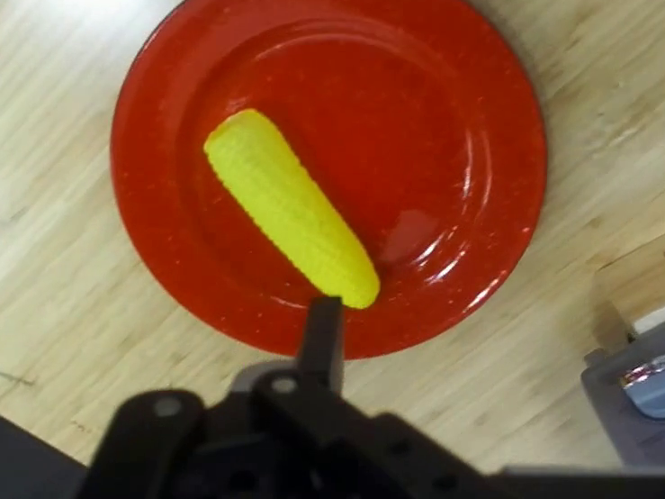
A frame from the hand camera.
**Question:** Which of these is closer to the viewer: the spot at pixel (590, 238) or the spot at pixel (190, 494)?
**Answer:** In the comparison between the spot at pixel (590, 238) and the spot at pixel (190, 494), the closer to the camera is the spot at pixel (190, 494).

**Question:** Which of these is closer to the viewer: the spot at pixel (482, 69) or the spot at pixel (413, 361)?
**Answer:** In the comparison between the spot at pixel (482, 69) and the spot at pixel (413, 361), the closer to the camera is the spot at pixel (482, 69).

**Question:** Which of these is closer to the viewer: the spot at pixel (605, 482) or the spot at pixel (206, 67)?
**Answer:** In the comparison between the spot at pixel (605, 482) and the spot at pixel (206, 67), the closer to the camera is the spot at pixel (605, 482).

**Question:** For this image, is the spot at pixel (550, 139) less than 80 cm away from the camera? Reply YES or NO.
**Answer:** YES

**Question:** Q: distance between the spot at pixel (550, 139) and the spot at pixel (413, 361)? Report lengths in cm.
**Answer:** A straight line from the spot at pixel (550, 139) to the spot at pixel (413, 361) would be 19.1 cm long.

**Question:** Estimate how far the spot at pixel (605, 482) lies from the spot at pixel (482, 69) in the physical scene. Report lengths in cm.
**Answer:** The spot at pixel (482, 69) and the spot at pixel (605, 482) sit about 30.9 cm from each other.

